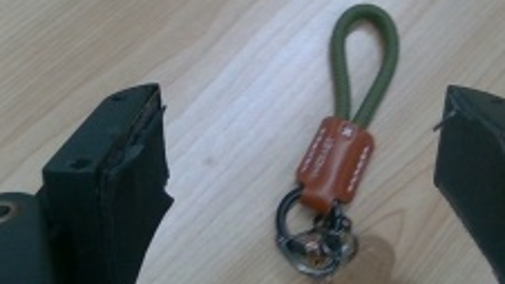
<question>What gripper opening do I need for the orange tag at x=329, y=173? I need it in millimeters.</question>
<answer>It measures about 24mm.</answer>
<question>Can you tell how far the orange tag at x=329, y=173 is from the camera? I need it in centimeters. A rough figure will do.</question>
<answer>Looks like 20cm.</answer>
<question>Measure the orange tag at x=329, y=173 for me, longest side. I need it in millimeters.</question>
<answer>Somewhere around 39mm.</answer>
